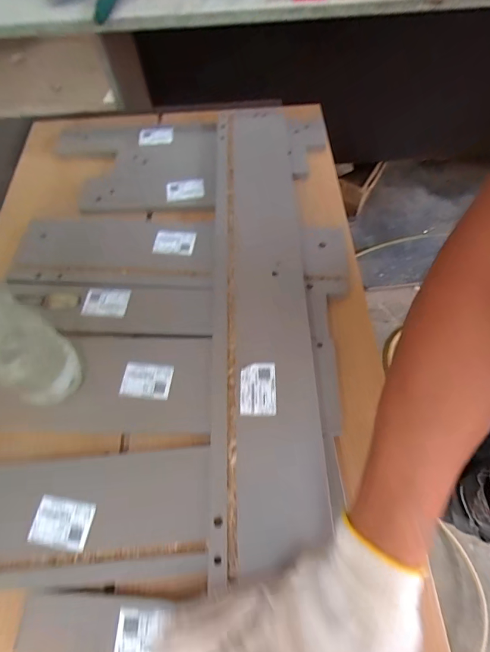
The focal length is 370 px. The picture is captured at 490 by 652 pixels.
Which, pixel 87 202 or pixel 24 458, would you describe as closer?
pixel 24 458

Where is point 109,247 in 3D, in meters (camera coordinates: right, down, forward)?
(-0.199, -0.116, 0.541)

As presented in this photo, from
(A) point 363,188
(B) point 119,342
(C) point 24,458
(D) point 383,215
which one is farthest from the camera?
(D) point 383,215

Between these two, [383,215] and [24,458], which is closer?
[24,458]

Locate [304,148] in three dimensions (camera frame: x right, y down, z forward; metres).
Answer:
(0.105, -0.314, 0.648)

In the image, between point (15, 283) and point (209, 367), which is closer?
point (209, 367)

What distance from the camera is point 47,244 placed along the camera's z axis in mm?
552

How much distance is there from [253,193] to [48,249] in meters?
0.324

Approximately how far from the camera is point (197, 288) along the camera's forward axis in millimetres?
512

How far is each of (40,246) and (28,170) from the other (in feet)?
0.981

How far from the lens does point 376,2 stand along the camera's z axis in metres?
0.612

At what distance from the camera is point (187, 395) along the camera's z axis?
0.442 meters

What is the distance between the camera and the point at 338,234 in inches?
21.47

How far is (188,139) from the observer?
0.649 metres

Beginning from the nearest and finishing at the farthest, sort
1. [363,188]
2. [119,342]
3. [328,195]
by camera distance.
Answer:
[119,342]
[328,195]
[363,188]

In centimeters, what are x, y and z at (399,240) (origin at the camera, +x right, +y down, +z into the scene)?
(56.7, -31.6, 135.2)

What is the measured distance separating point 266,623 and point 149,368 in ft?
0.928

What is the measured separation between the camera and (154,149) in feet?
2.157

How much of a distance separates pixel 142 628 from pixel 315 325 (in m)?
0.364

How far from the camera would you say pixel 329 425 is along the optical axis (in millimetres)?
424

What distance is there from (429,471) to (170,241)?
0.439 metres

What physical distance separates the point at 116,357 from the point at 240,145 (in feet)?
1.375

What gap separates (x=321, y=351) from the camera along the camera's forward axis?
1.515ft
